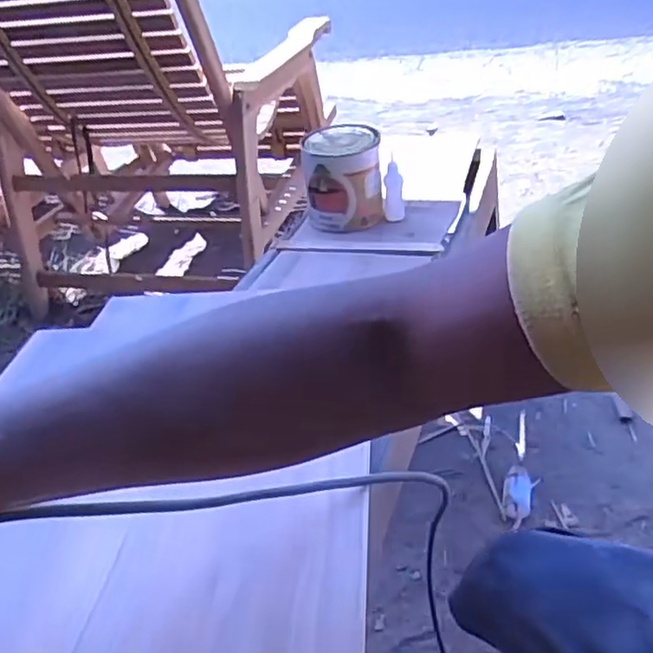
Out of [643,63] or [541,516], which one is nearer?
[541,516]

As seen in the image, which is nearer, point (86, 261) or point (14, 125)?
point (14, 125)

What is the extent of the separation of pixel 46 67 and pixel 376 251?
89.6cm

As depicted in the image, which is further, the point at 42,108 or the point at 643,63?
the point at 643,63

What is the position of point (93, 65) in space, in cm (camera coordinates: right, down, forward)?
(-44.9, -50.3, 127.4)

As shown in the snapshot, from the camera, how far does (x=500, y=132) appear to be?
7.019ft

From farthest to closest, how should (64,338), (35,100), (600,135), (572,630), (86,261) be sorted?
(600,135)
(86,261)
(35,100)
(64,338)
(572,630)

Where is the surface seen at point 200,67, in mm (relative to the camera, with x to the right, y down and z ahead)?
(-231, -476, 1215)

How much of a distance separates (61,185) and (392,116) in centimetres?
126.1

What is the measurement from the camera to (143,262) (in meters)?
1.842

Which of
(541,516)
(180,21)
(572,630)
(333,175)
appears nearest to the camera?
(572,630)

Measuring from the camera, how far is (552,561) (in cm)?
58.5

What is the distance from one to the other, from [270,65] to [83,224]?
2.005 feet

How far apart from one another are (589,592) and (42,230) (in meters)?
1.495

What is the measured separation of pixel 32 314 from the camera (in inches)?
61.26

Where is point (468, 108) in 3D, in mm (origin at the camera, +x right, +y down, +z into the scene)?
(504, -776, 2357)

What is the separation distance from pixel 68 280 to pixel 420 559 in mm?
1043

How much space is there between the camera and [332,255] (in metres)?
0.805

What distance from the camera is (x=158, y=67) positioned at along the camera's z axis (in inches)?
48.70

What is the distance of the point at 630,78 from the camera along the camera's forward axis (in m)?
2.348

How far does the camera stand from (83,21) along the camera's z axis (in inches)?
46.67

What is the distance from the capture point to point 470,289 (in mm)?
296

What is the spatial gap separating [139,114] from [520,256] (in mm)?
1251
